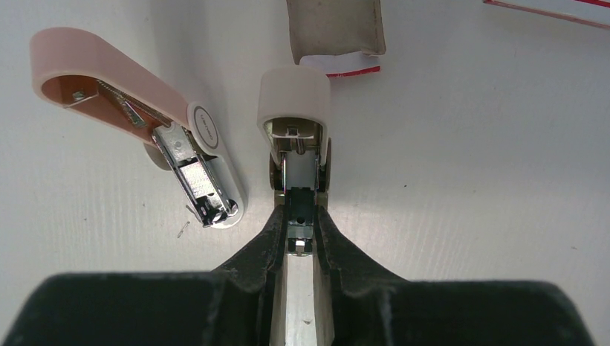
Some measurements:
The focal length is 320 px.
what depth is the point at <105, 173> at
I need it in inches. No need to be exact. -> 7 inches
What's the distance between the point at <586, 88> and the point at <412, 65> in inches? No need to be exact. -> 3 inches
what depth is the point at <418, 190> at
I need it in inches. No need to be exact. -> 7 inches
What is the direct line distance between the point at <418, 190> and the point at <518, 114> in inches? No need to be exact. -> 2 inches
Tell me how far into the scene the point at <152, 178> sits, measured from the camera. I need it in inches. No need to be exact. -> 7 inches
Give the 3D distance separating the point at <297, 190> and the point at <152, 178>. I need it in inches. No need to be exact. -> 3 inches
